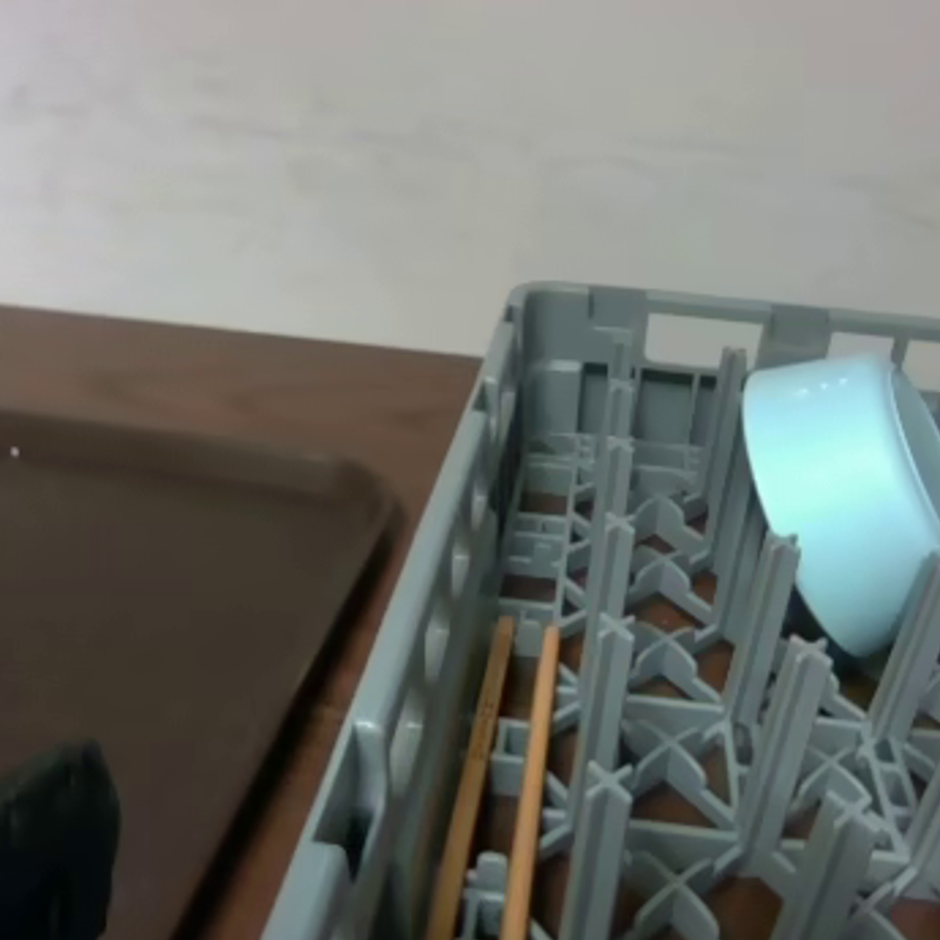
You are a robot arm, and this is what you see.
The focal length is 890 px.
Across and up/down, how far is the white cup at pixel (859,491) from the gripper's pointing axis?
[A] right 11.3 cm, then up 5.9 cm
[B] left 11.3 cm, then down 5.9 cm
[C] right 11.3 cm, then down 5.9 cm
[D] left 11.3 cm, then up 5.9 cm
C
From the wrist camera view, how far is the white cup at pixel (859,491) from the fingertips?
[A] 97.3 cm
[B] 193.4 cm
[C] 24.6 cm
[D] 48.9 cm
C
